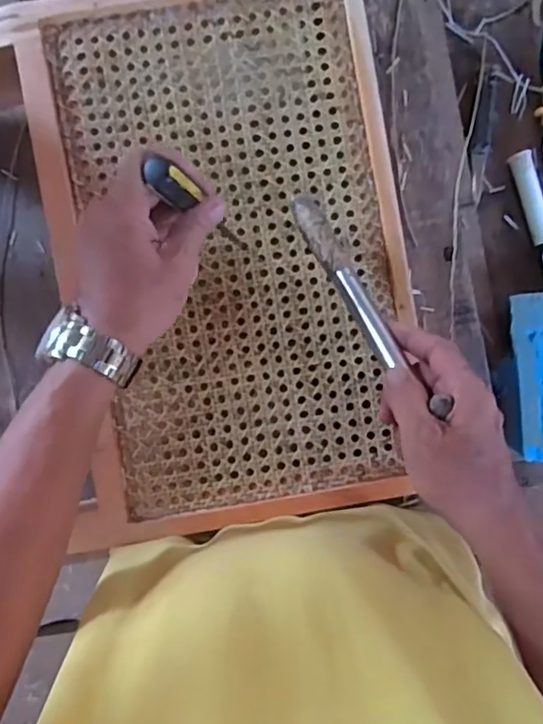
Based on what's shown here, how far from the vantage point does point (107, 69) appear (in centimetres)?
56.4

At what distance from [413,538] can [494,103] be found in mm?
468

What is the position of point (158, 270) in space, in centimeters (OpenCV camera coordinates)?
(-7.3, -5.8, 39.7)

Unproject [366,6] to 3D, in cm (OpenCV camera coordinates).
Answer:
(8.8, -33.0, 58.6)

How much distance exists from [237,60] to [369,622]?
0.485 metres

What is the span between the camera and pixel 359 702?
0.256m

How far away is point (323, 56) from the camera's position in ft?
1.845

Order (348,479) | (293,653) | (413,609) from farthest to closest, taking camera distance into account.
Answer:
1. (348,479)
2. (413,609)
3. (293,653)

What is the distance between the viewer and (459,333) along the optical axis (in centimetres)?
57.2

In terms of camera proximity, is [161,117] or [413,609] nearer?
[413,609]

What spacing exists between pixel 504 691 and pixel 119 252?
0.323 m

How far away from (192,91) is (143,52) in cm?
5.6

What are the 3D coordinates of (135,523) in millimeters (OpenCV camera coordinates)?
(-122, 145, 539)

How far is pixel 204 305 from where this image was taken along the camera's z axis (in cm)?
55.2

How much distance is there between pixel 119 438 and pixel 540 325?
0.421 m

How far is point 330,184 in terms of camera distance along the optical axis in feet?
1.837

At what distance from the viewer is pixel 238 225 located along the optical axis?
1.824 ft

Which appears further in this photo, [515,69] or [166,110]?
[515,69]

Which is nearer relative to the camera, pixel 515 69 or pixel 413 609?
pixel 413 609

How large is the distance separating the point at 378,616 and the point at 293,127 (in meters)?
0.428

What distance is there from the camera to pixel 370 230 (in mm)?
557

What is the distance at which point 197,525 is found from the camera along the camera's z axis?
536 millimetres

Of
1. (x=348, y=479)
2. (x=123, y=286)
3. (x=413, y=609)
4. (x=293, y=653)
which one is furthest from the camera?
(x=348, y=479)
